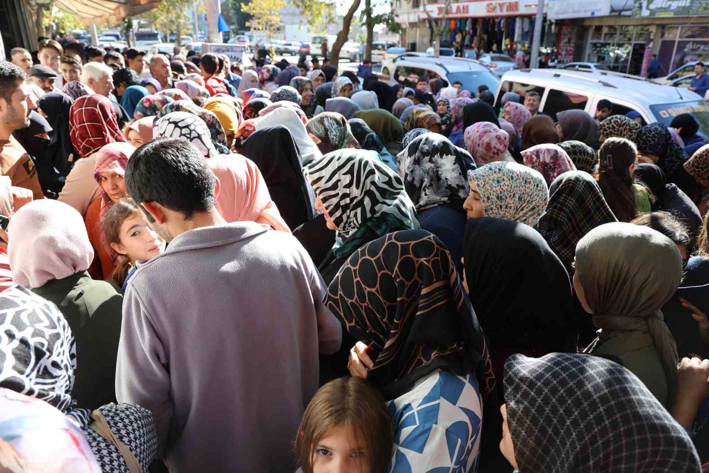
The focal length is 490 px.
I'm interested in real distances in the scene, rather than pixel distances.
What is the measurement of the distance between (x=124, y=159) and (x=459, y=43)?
3201 centimetres

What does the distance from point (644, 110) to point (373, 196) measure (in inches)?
207

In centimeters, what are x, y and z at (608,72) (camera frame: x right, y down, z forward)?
(465, -299, 891)

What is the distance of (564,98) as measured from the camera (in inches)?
298

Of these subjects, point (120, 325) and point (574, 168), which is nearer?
point (120, 325)

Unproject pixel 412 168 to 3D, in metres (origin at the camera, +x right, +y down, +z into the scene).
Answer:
(0.40, -0.47, 3.40)

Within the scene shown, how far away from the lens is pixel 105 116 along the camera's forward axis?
12.5 ft

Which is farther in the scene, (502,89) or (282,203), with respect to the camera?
(502,89)

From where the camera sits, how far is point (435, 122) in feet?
18.4

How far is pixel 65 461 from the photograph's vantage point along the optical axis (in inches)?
39.8

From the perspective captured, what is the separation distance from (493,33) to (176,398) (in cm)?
3172

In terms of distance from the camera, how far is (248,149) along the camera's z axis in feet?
12.0

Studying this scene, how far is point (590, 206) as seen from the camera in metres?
2.99

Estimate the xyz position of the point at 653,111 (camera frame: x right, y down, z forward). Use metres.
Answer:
(3.77, -1.58, 6.13)

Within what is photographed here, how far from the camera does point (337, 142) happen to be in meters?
4.43

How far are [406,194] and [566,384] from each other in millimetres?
1577

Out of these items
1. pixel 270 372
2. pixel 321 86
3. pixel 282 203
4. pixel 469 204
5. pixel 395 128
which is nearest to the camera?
pixel 270 372

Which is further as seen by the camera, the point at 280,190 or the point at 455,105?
the point at 455,105

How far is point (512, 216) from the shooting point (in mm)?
2891

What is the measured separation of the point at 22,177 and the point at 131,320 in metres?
2.49

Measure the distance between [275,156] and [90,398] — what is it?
2.11m

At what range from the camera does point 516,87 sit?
29.2ft

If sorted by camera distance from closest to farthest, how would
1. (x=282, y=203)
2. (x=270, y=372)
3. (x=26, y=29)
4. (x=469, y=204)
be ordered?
(x=270, y=372), (x=469, y=204), (x=282, y=203), (x=26, y=29)
